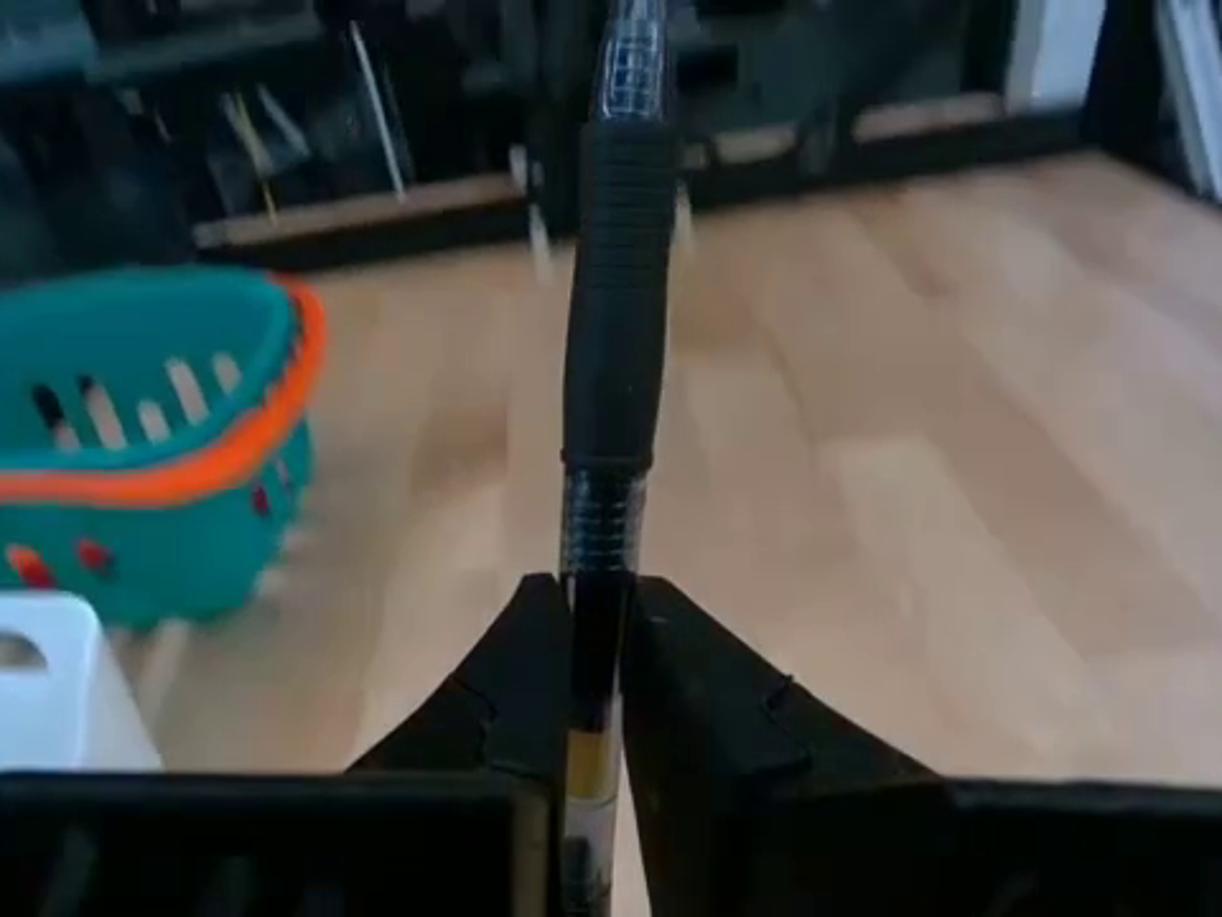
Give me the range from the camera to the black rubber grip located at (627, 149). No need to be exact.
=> Roughly 90 millimetres.
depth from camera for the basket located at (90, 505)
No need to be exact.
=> 281 millimetres or so.
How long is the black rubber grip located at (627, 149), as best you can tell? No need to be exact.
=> It comes to about 38 millimetres.
